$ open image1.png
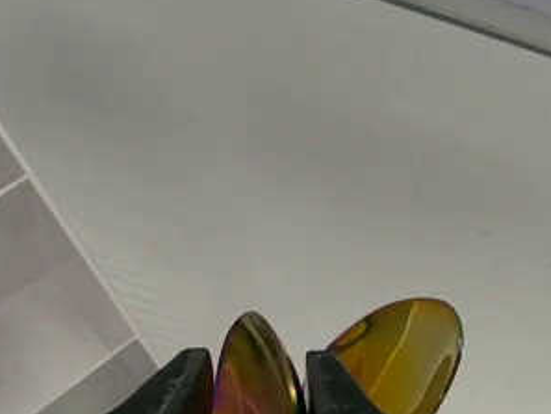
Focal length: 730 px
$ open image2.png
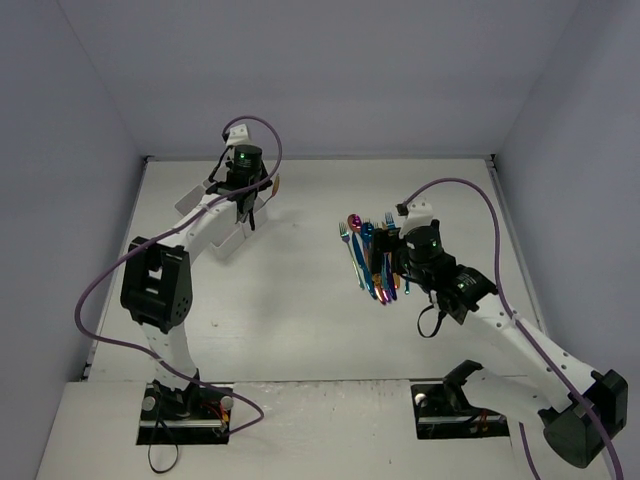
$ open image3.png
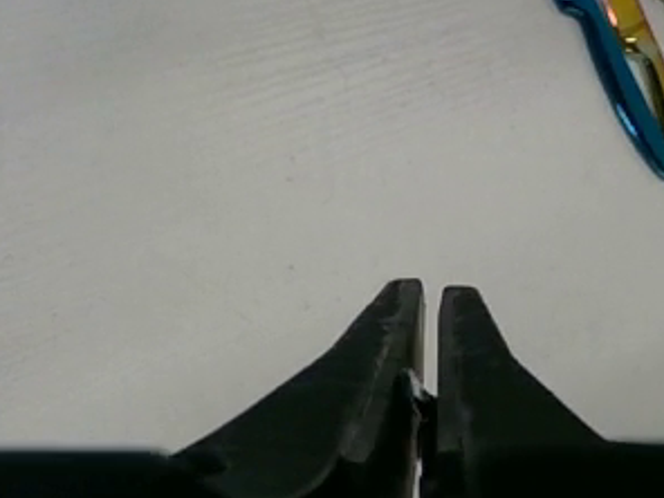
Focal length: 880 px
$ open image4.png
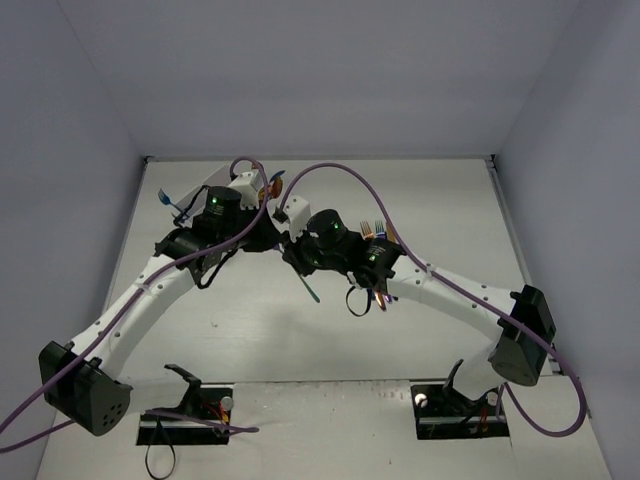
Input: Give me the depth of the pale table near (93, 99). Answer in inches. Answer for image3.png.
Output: 13.2 inches.
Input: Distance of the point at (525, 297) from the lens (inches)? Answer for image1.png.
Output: 13.5 inches.
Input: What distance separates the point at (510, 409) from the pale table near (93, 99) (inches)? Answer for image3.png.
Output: 10.9 inches.
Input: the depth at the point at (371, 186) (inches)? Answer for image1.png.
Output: 13.4 inches.
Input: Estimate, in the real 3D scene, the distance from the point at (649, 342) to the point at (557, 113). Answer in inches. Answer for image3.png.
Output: 4.9 inches.
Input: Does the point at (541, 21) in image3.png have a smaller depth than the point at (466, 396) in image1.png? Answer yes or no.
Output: No.
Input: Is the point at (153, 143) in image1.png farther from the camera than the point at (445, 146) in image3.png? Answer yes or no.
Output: No.
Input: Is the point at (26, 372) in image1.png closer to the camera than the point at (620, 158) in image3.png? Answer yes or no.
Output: Yes.
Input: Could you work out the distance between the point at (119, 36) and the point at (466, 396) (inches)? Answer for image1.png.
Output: 8.9 inches.
